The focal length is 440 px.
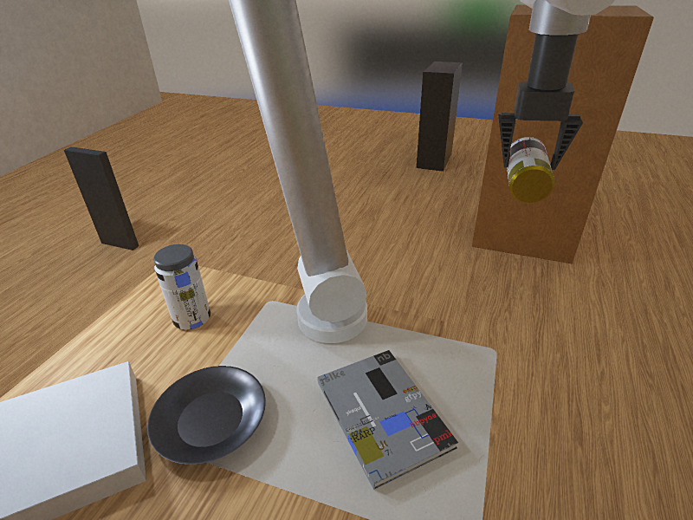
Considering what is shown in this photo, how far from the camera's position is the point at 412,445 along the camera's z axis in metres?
0.578

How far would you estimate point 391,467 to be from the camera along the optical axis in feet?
1.817

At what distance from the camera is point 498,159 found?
2305mm

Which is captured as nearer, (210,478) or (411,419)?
(210,478)

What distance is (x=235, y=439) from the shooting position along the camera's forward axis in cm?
59.3

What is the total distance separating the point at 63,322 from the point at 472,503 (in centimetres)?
226.3

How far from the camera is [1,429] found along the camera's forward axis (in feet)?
1.917

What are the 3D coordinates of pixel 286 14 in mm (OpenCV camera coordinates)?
(-67, -272, 486)

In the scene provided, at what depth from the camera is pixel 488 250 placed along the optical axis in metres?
2.615

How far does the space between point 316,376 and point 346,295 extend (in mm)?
136

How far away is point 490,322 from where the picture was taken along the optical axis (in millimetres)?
2103

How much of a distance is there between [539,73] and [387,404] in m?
0.518

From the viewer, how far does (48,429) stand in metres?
0.583

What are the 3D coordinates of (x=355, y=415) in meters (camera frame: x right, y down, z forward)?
(0.013, 0.219, 0.617)

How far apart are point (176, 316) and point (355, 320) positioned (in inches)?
12.33

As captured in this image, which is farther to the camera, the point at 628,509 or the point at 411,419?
the point at 628,509

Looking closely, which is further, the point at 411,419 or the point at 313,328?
the point at 313,328
